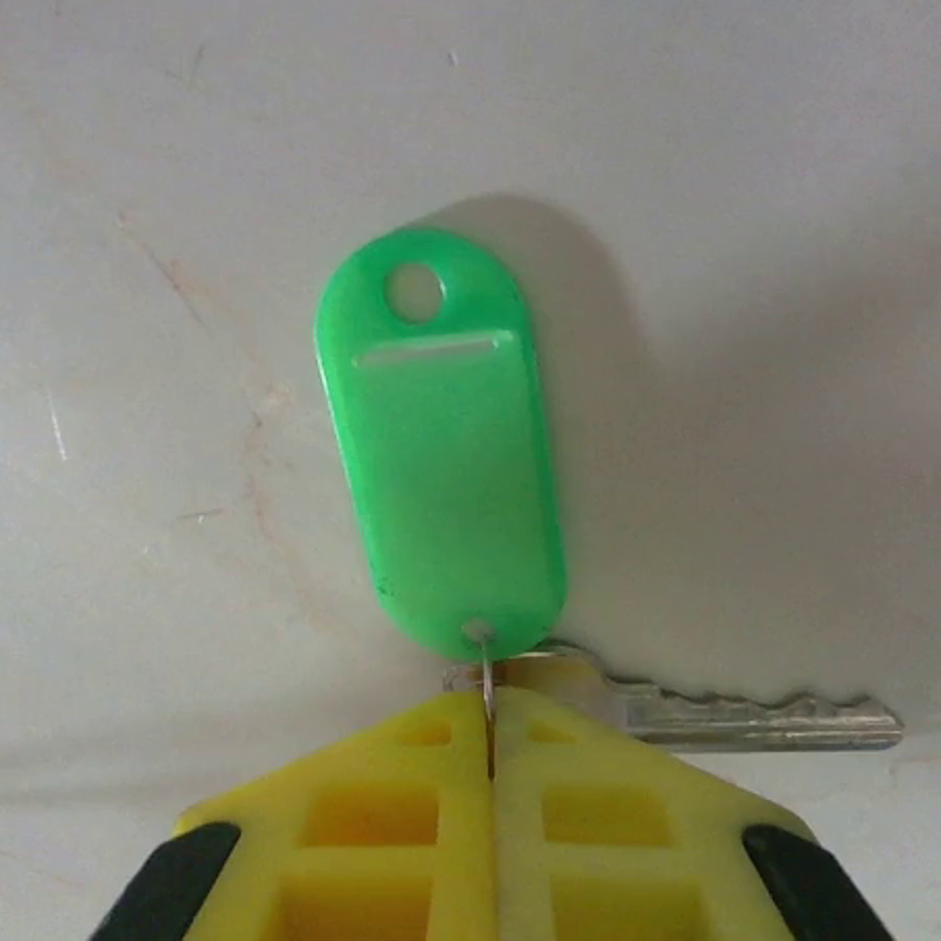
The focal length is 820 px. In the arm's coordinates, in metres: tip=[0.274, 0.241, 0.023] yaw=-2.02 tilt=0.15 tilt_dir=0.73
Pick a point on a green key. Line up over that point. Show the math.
Green key: at (431, 381)
Spot straight below the gripper: (499, 690)
Gap right in the image ≈ -0.007 m
Gap up in the image ≈ 0.040 m
Image right, in the arm's axes = (cos(yaw), sin(yaw)) = (cos(-2.02), sin(-2.02)) = (-0.434, -0.901)
Image up, in the arm's axes = (-sin(yaw), cos(yaw)) = (0.901, -0.434)
Move = gap right × image right + gap up × image up = -0.007 × (-0.434, -0.901) + 0.040 × (0.901, -0.434) = (0.039, -0.011) m
Goal = tip + move = (0.274, 0.241) + (0.039, -0.011) = (0.313, 0.230) m
Length of the move = √(0.039² + (-0.011)²) = 0.041 m
Lined up already (within 0.02 m)? 0.041 ≥ 0.02, so no
